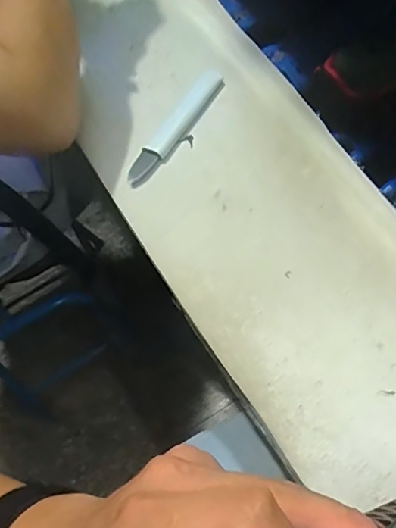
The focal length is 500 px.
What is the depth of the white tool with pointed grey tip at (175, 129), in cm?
56.2
